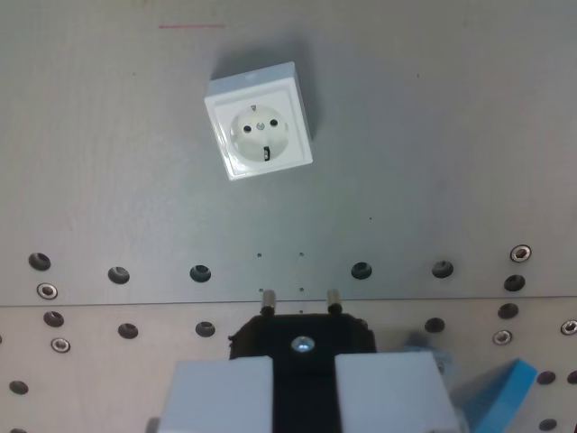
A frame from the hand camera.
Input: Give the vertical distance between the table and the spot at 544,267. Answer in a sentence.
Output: Its height is 0.0 cm.
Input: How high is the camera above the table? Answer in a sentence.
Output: The camera is at 40.4 cm.
